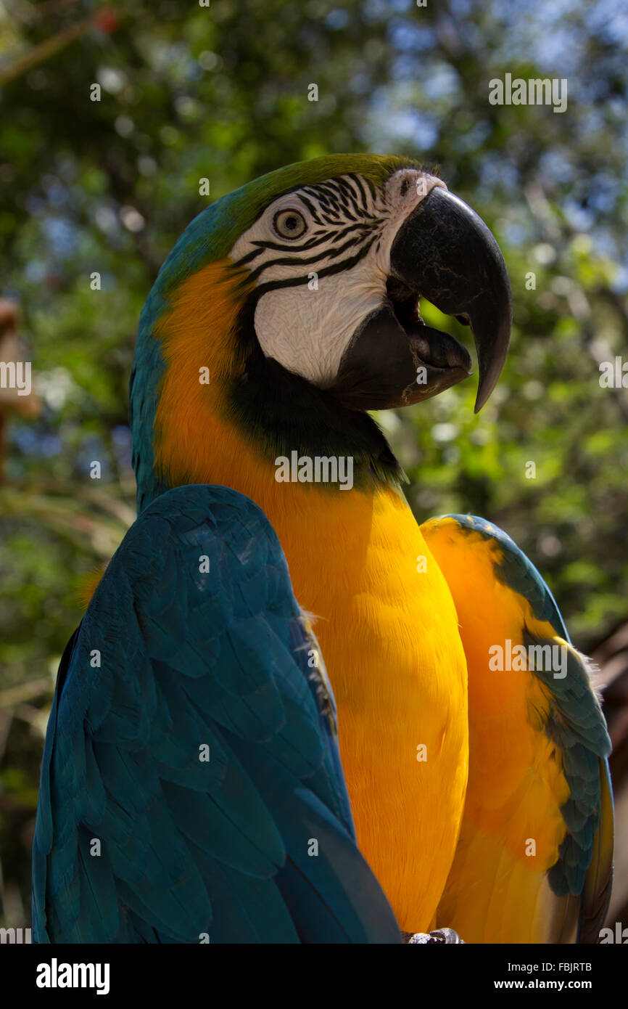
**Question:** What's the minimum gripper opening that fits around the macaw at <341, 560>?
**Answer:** 0.157 metres

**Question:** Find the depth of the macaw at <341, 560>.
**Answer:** 0.382 metres

